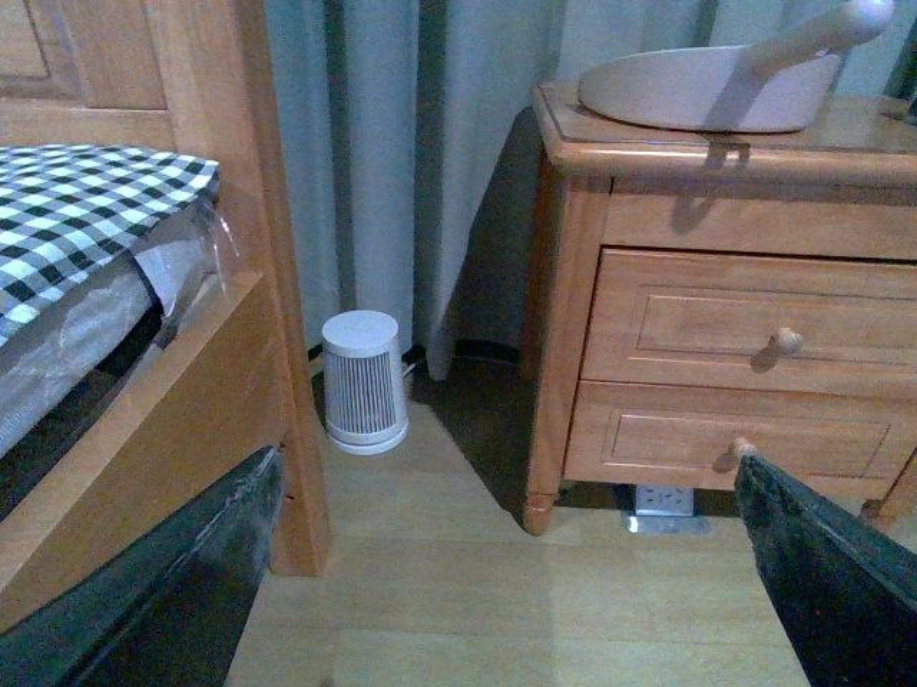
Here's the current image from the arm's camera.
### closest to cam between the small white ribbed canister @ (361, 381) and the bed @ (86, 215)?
the bed

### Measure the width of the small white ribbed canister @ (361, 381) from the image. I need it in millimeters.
120mm

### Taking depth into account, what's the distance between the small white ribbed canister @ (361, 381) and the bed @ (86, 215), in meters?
0.546m

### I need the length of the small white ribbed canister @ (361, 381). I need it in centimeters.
22.4cm

